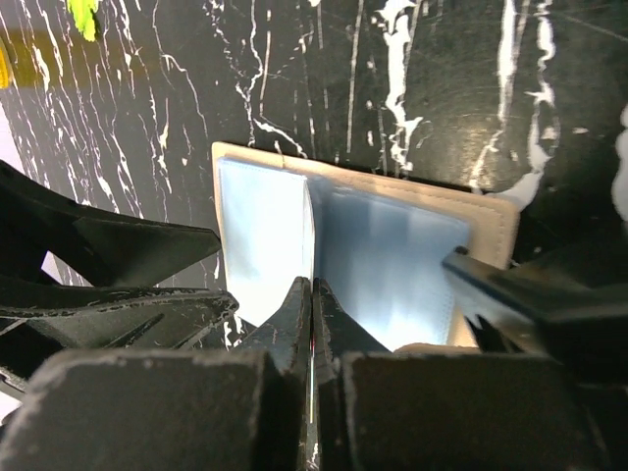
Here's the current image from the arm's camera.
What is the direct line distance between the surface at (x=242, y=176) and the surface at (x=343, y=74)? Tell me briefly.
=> About 7.4 cm.
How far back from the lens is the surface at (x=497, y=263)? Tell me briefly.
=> Depth: 12.4 cm.
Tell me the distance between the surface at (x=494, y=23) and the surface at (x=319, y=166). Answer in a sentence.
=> The distance is about 8.1 cm.
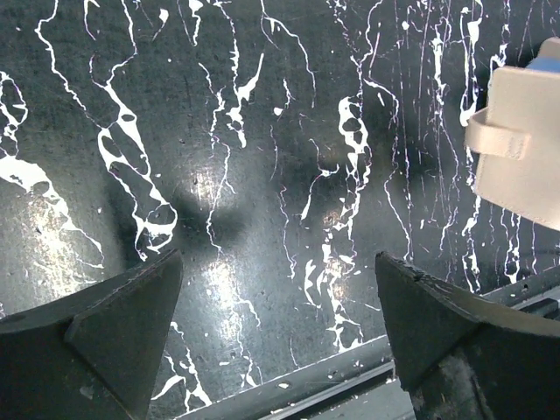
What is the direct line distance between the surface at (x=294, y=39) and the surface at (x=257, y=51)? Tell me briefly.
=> About 3.0 cm.
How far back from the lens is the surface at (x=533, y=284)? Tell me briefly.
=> Depth: 38.0 cm.
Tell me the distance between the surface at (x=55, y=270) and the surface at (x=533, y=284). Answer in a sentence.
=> The distance is about 45.6 cm.
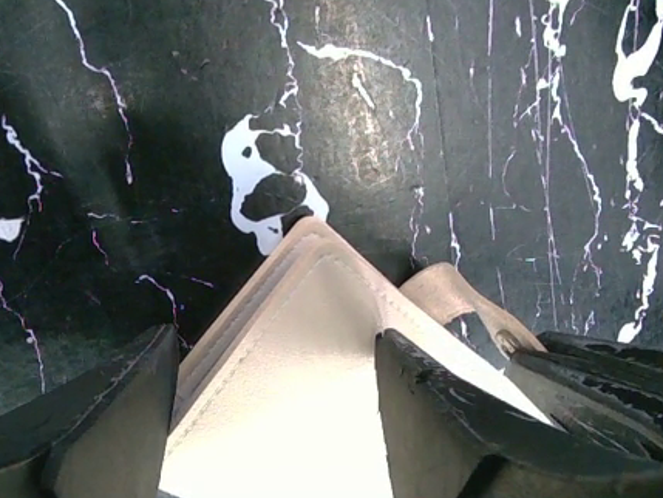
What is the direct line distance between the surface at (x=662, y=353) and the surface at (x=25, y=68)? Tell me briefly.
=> About 13.7 cm.
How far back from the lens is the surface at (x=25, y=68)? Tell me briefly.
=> Depth: 11.7 cm.
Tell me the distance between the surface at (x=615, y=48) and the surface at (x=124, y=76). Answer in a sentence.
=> The distance is about 14.9 cm.
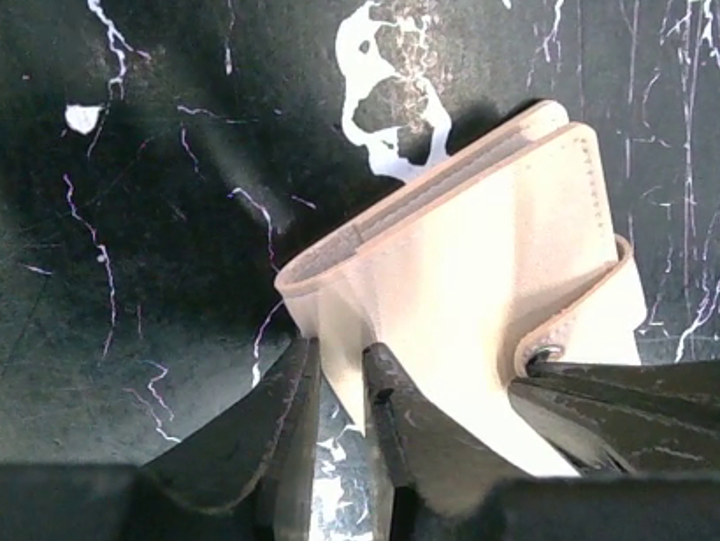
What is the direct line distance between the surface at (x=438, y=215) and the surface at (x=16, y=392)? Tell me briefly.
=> About 9.1 cm.
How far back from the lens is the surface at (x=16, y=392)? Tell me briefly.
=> Depth: 13.1 cm.
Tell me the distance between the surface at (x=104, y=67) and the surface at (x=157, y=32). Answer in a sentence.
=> The distance is about 1.1 cm.
